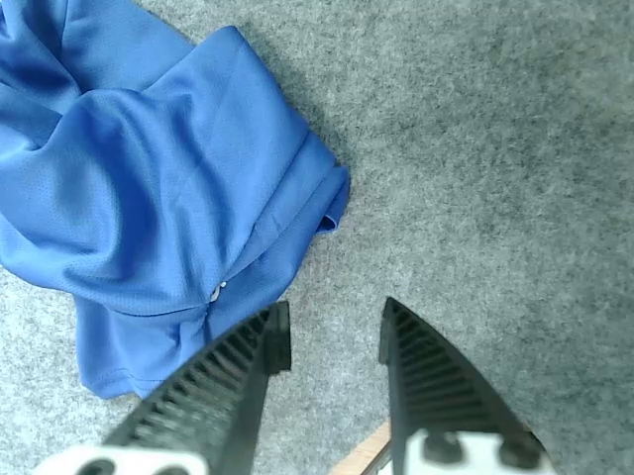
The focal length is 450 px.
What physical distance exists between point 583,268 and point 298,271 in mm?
144

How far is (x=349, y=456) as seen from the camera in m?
0.253

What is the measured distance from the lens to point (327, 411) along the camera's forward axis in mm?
251

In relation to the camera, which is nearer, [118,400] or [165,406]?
[165,406]

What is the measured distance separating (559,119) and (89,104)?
0.724 ft

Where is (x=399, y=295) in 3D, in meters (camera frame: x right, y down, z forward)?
(0.045, 0.030, 0.237)

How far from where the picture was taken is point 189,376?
0.323 ft

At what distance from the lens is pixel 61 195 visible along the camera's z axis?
181 millimetres

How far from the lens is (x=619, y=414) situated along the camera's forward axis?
0.234m

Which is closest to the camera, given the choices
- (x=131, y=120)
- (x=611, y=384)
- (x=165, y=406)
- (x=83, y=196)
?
(x=165, y=406)

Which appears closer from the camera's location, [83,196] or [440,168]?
[83,196]

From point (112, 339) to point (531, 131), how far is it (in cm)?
23.7

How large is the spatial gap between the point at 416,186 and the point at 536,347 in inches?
4.13

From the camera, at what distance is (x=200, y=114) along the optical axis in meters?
0.209

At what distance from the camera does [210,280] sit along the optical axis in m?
0.198

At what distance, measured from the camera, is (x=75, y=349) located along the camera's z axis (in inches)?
10.48

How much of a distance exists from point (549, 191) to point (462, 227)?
4.4cm

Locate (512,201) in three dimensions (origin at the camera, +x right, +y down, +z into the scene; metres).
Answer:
(0.098, -0.019, 0.222)

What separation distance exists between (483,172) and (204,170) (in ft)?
0.443

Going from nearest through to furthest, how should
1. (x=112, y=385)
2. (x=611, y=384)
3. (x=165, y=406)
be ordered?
(x=165, y=406) → (x=611, y=384) → (x=112, y=385)

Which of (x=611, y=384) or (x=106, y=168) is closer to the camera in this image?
(x=106, y=168)

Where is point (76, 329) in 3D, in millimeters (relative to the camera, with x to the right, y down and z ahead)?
(-129, 49, 244)

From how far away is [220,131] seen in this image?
206 millimetres
